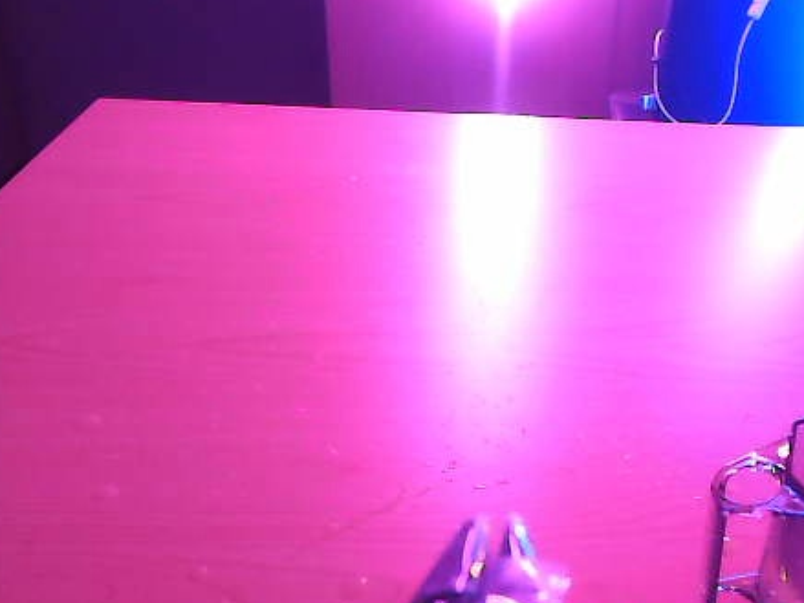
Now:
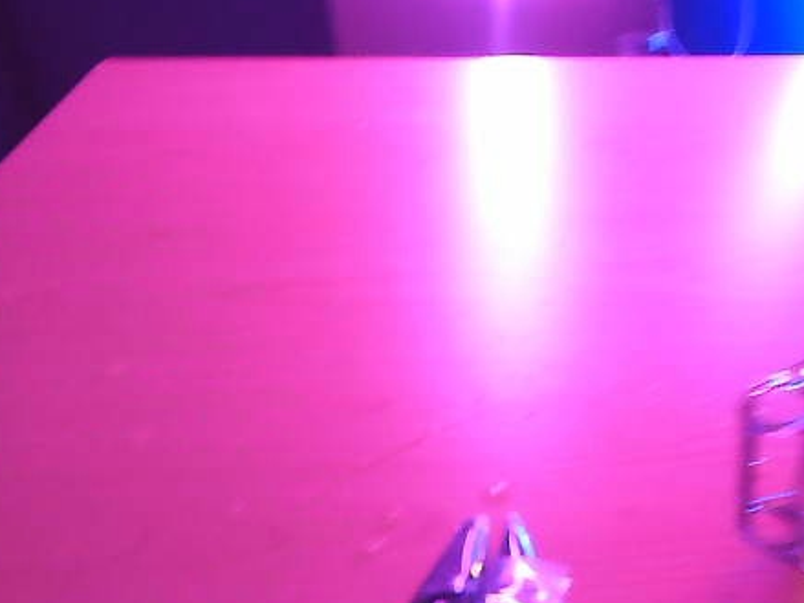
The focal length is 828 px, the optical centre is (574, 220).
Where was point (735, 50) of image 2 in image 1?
[722, 118]
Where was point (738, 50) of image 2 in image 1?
[725, 118]
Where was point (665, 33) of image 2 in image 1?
[655, 96]
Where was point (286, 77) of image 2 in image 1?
[281, 126]
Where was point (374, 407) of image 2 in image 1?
[350, 466]
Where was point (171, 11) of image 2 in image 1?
[169, 49]
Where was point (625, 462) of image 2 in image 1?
[596, 533]
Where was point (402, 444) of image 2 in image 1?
[375, 505]
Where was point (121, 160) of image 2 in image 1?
[113, 202]
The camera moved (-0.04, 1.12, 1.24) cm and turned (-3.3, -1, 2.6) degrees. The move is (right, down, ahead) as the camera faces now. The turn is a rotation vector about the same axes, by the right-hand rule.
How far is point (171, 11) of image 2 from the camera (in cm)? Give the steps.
Same point in image 1: (169, 49)
Lens distortion: small
With the camera's turn undone = (169, 49) rotated by (3.3, 1, -2.6) degrees = (173, 19)
Parallax in y = 19 - 11 = 8 px, too small to triangulate
Estimated depth ≈ 176.6 cm
